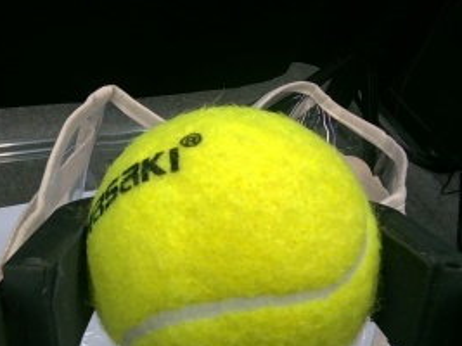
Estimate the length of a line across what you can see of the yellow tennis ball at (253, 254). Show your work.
Physical size ≈ 6.0 cm
Edges: (87, 254), (379, 254)
Apparent size = 379 - 87 = 292 px
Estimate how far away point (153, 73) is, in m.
1.30
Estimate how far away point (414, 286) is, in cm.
7.3
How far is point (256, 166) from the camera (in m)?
0.07
